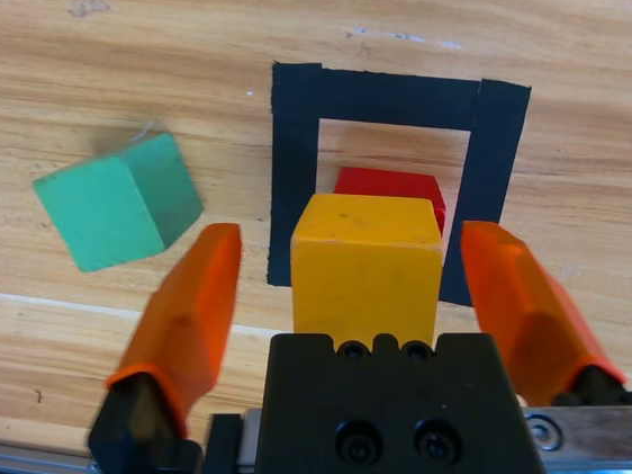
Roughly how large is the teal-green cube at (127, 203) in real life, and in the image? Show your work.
Physical span ≈ 5.5 cm
Edge pixels: (59, 230), (191, 180)
Span in pixels = √((191 − 59)² + (230 − 180)²) = 141 px
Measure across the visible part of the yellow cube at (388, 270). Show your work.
Physical span ≈ 4.0 cm
Edge pixels: (291, 270), (441, 270)
Span in pixels = 441 − 291 = 150 px
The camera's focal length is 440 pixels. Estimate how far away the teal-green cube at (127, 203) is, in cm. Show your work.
Depth = focal length × physical span / span in pixels = 440 × 5.5 / 141 = 17.2 cm
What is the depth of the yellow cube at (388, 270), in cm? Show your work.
Depth = focal length × physical span / span in pixels = 440 × 4.0 / 150 = 11.7 cm
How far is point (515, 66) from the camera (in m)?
0.17
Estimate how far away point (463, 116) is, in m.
0.18
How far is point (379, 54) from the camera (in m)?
0.17
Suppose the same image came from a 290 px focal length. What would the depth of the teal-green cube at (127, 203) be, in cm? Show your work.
Depth = focal length × physical span / span in pixels = 290 × 5.5 / 141 = 11.3 cm
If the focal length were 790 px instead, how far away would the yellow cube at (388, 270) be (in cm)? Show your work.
Depth = focal length × physical span / span in pixels = 790 × 4.0 / 150 = 21.1 cm
